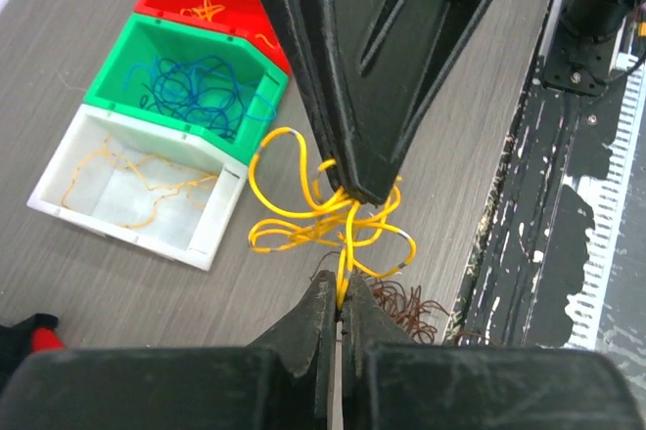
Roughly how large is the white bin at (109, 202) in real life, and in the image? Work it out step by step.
True span: about 18.6 cm
Edges: (55, 153), (230, 213)
Span in pixels = sqrt((230 - 55)^2 + (213 - 153)^2) = 185 px
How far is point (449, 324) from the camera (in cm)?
43.4
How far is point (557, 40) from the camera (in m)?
0.509
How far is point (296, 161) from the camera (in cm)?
49.4
